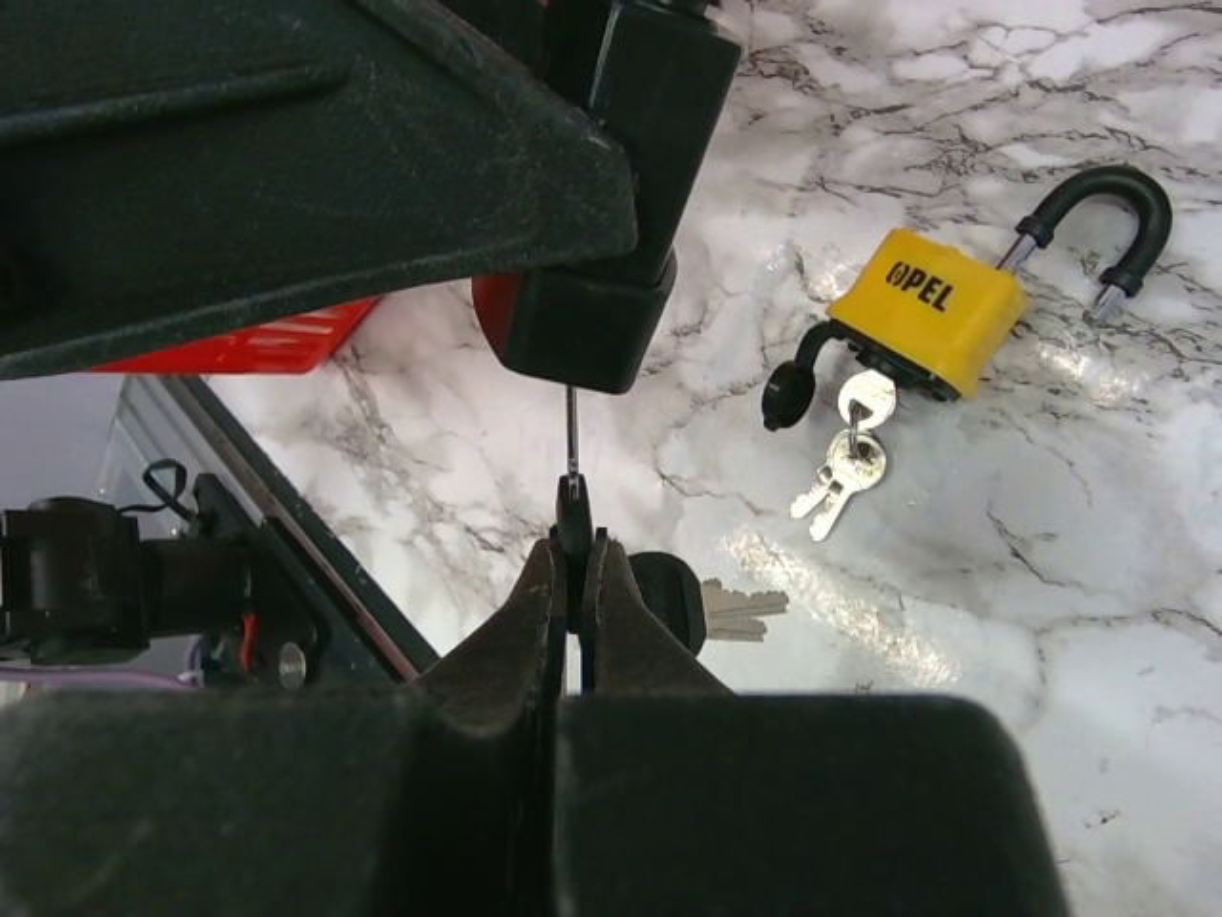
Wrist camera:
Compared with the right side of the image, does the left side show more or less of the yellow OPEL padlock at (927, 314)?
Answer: Less.
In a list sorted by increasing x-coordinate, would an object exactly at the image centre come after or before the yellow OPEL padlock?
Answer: Before.
